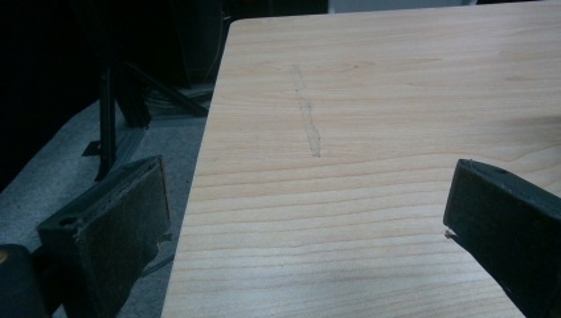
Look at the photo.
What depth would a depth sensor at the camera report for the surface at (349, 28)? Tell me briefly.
Its depth is about 15.7 inches.
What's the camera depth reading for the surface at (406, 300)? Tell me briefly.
It's about 5.5 inches away.
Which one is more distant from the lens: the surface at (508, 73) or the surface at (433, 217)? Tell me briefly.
The surface at (508, 73), by depth.
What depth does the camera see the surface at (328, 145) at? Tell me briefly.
It's roughly 9.0 inches from the lens.
